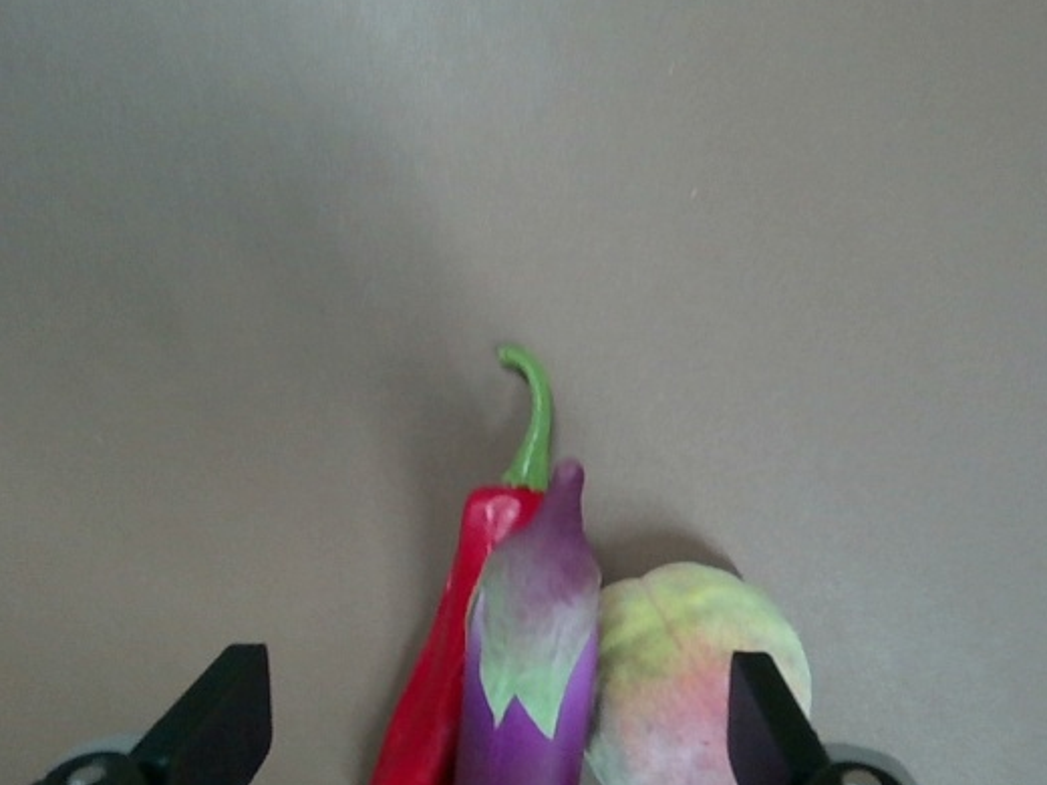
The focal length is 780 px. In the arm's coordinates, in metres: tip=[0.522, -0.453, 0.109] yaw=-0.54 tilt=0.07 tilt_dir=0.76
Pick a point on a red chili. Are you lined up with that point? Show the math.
Red chili: pixel (411, 783)
Spot straight below the gripper: (506, 652)
Error right in the picture ≈ -0.034 m
Error up in the picture ≈ -0.062 m
Picture right, in the arm's axes = (cos(yaw), sin(yaw)) = (cos(-0.54), sin(-0.54)) = (0.858, -0.514)
Picture up, in the arm's axes = (-sin(yaw), cos(yaw)) = (0.514, 0.858)
Move = error right * picture right + error up * picture up = -0.034 * (0.858, -0.514) + (-0.062) * (0.514, 0.858) = (-0.061, -0.036) m
Target = tip + move = (0.522, -0.453) + (-0.061, -0.036) = (0.461, -0.489) m
Distance to move = sqrt((-0.061)^2 + (-0.036)^2) = 0.071 m
Lined up (within 0.02 m)? 0.071 >= 0.02, so no
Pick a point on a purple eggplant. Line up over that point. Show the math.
Purple eggplant: pixel (532, 622)
Spot straight below the gripper: (506, 652)
Error right in the picture ≈ 0.007 m
Error up in the picture ≈ 0.008 m
Picture right, in the arm's axes = (cos(yaw), sin(yaw)) = (cos(-0.54), sin(-0.54)) = (0.858, -0.514)
Picture up, in the arm's axes = (-sin(yaw), cos(yaw)) = (0.514, 0.858)
Move = error right * picture right + error up * picture up = 0.007 * (0.858, -0.514) + 0.008 * (0.514, 0.858) = (0.010, 0.003) m
Target = tip + move = (0.522, -0.453) + (0.010, 0.003) = (0.532, -0.450) m
Distance to move = sqrt(0.010^2 + 0.003^2) = 0.010 m
Already lined up (within 0.02 m)? 0.010 < 0.02, so yes
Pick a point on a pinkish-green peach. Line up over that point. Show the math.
Pinkish-green peach: pixel (675, 622)
Spot straight below the gripper: (506, 652)
Error right in the picture ≈ 0.046 m
Error up in the picture ≈ -0.003 m
Picture right, in the arm's axes = (cos(yaw), sin(yaw)) = (cos(-0.54), sin(-0.54)) = (0.858, -0.514)
Picture up, in the arm's axes = (-sin(yaw), cos(yaw)) = (0.514, 0.858)
Move = error right * picture right + error up * picture up = 0.046 * (0.858, -0.514) + (-0.003) * (0.514, 0.858) = (0.038, -0.026) m
Target = tip + move = (0.522, -0.453) + (0.038, -0.026) = (0.560, -0.479) m
Distance to move = sqrt(0.038^2 + (-0.026)^2) = 0.046 m
Already lined up (within 0.02 m)? 0.046 >= 0.02, so no
